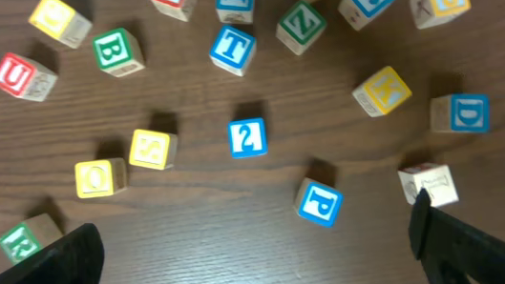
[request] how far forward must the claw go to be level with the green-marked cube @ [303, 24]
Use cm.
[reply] About 20.3cm.
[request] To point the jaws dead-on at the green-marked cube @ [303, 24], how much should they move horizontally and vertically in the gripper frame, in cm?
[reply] It's 4.3cm right and 4.5cm up in the gripper's frame.
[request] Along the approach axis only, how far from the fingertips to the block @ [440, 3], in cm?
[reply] Estimated 21.1cm.
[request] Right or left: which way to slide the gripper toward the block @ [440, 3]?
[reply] Right for the block @ [440, 3].
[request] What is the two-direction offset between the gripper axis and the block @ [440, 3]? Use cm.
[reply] Aligning the claw with the block @ [440, 3] in gripper coordinates takes 16.0cm right and 6.2cm up.
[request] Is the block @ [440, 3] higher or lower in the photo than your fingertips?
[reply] In the photo, the block @ [440, 3] appears higher than the fingertips.
